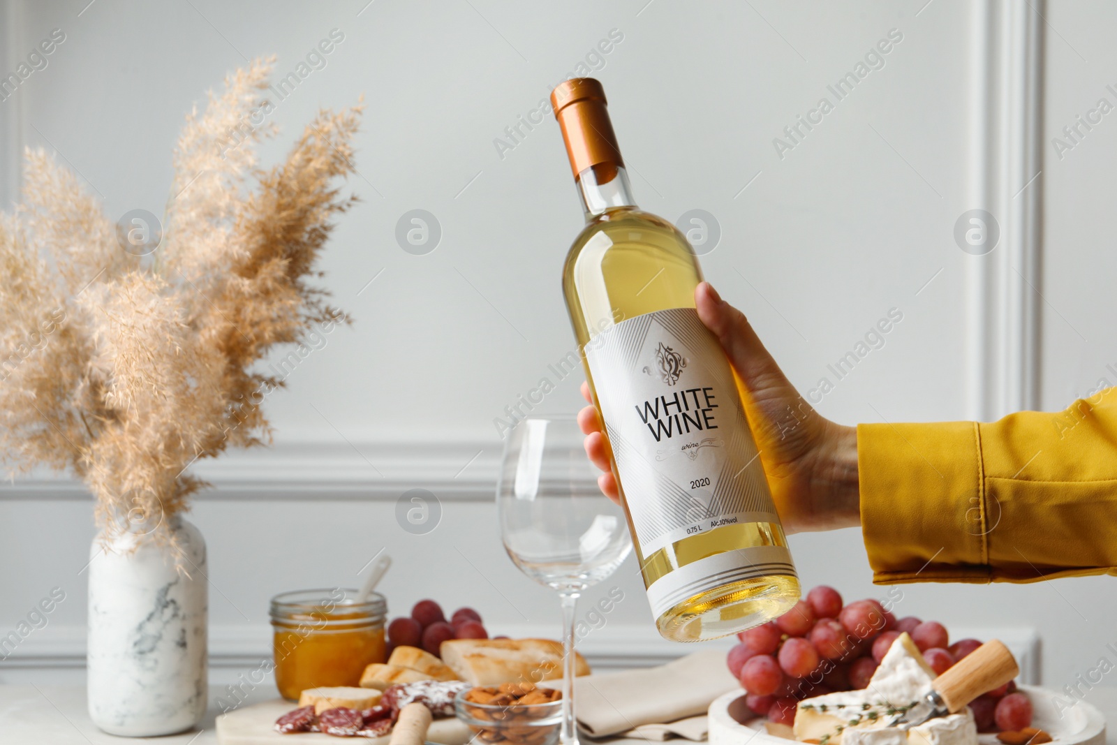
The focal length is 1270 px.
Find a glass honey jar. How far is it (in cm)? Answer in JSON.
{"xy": [325, 638], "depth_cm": 87.4}
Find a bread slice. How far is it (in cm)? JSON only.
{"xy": [507, 660], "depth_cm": 86.6}
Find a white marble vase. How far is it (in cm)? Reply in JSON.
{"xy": [146, 635], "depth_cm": 82.8}
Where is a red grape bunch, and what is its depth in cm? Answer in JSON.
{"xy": [849, 657], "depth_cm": 83.6}
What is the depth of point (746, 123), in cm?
113.1
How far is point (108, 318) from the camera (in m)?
0.780
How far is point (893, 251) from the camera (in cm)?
112.4
